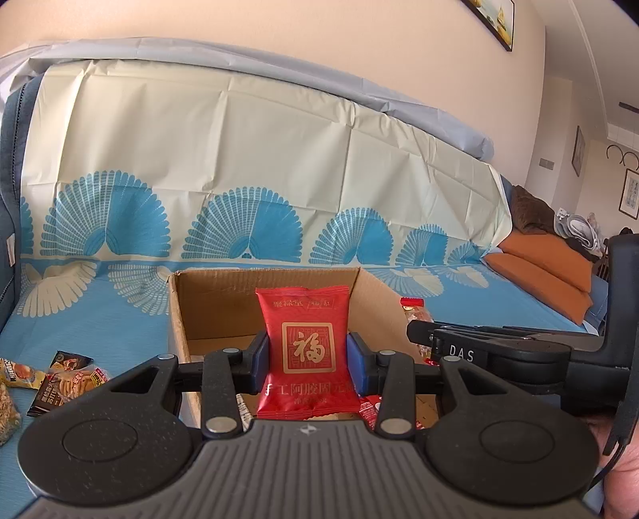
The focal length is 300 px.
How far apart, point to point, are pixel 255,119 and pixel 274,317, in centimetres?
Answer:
53.1 cm
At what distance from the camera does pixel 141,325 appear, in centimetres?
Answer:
38.6 cm
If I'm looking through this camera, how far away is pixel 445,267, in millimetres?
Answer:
961 mm
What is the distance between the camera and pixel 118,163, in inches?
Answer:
16.9 in
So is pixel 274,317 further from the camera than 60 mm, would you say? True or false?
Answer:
true
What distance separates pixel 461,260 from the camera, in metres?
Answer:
1.052 m
